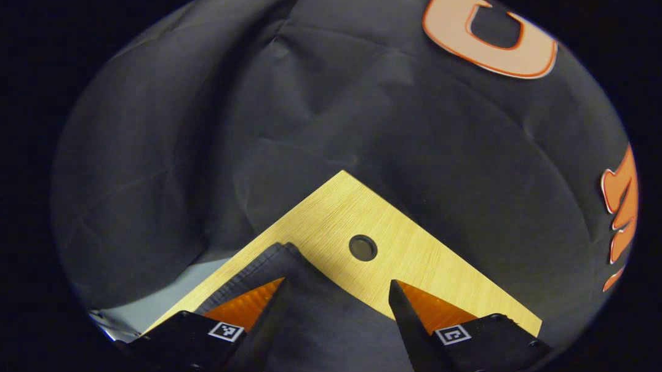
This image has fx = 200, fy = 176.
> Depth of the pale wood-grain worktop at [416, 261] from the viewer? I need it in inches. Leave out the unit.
13.8
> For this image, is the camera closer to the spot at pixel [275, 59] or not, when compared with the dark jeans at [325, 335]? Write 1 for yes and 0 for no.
0
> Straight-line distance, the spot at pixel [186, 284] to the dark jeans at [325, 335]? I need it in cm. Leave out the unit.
92.0
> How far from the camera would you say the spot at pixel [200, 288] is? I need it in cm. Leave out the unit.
20.2
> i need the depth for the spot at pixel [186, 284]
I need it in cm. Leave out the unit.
67.4
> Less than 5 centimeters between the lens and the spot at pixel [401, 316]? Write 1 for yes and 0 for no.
0
